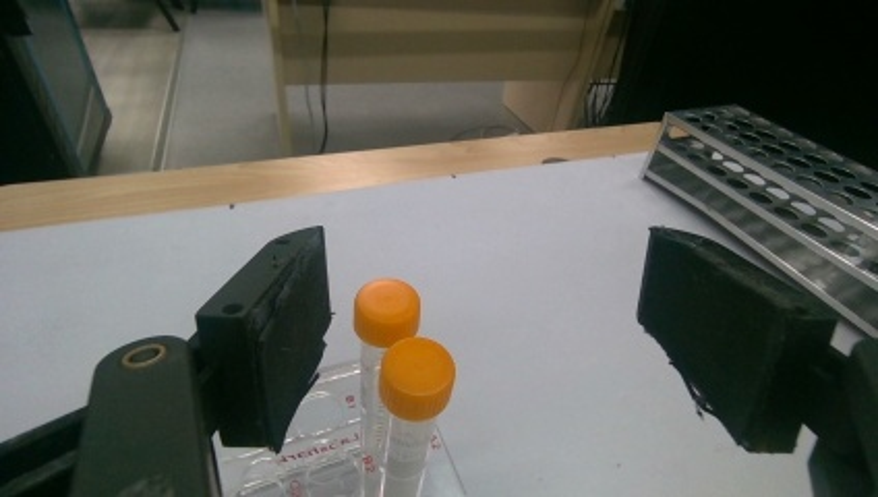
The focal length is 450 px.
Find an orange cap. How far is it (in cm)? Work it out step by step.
Position in the image: (415, 384)
Edge pixels: (417, 338), (417, 419)
Size in the image = 419 − 338 = 81 px
Actual size ≈ 2.2 cm
Distance = focal length × actual size ÷ size in the image = 450 × 2.2 ÷ 81 = 12.2 cm
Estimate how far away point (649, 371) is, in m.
0.281
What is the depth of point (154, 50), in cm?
244.9
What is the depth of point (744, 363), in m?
0.074
